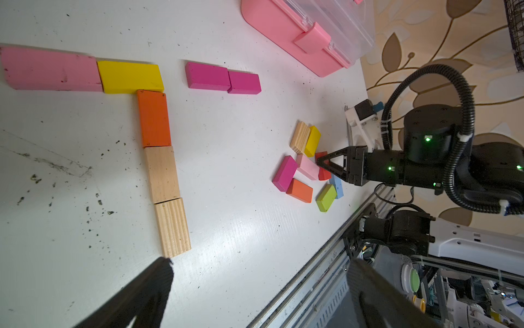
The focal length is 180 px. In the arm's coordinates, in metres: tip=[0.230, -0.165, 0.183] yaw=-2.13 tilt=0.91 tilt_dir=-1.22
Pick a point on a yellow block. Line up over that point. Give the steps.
Yellow block: at (126, 78)
Spot straight below the gripper: (179, 232)
Gap right in the picture ≈ -0.069 m
Gap up in the picture ≈ 0.155 m
Picture right, in the arm's axes = (cos(yaw), sin(yaw)) = (cos(-2.13), sin(-2.13)) = (-0.531, -0.848)
Picture up, in the arm's axes = (-sin(yaw), cos(yaw)) = (0.848, -0.531)
Move = gap right × picture right + gap up × picture up = -0.069 × (-0.531, -0.848) + 0.155 × (0.848, -0.531) = (0.168, -0.024) m
New position = tip + move = (0.230, -0.165) + (0.168, -0.024) = (0.398, -0.189) m
Length of the move = √(0.168² + (-0.024)²) = 0.170 m
Lined up before the move (within 0.02 m)? 0.170 ≥ 0.02, so no
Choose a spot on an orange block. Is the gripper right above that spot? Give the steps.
Orange block: at (155, 132)
Spot straight below the gripper: (179, 232)
Gap right in the picture ≈ -0.035 m
Gap up in the picture ≈ 0.105 m
Picture right, in the arm's axes = (cos(yaw), sin(yaw)) = (cos(-2.13), sin(-2.13)) = (-0.531, -0.848)
Picture up, in the arm's axes = (-sin(yaw), cos(yaw)) = (0.848, -0.531)
Move = gap right × picture right + gap up × picture up = -0.035 × (-0.531, -0.848) + 0.105 × (0.848, -0.531) = (0.108, -0.026) m
New position = tip + move = (0.230, -0.165) + (0.108, -0.026) = (0.338, -0.191) m
Length of the move = √(0.108² + (-0.026)²) = 0.111 m
Lined up (within 0.02 m)? 0.111 ≥ 0.02, so no
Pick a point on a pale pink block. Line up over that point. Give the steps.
Pale pink block: at (79, 71)
Spot straight below the gripper: (179, 232)
Gap right in the picture ≈ -0.104 m
Gap up in the picture ≈ 0.147 m
Picture right, in the arm's axes = (cos(yaw), sin(yaw)) = (cos(-2.13), sin(-2.13)) = (-0.531, -0.848)
Picture up, in the arm's axes = (-sin(yaw), cos(yaw)) = (0.848, -0.531)
Move = gap right × picture right + gap up × picture up = -0.104 × (-0.531, -0.848) + 0.147 × (0.848, -0.531) = (0.180, 0.010) m
New position = tip + move = (0.230, -0.165) + (0.180, 0.010) = (0.410, -0.155) m
Length of the move = √(0.180² + 0.010²) = 0.180 m
Lined up before the move (within 0.02 m)? 0.180 ≥ 0.02, so no
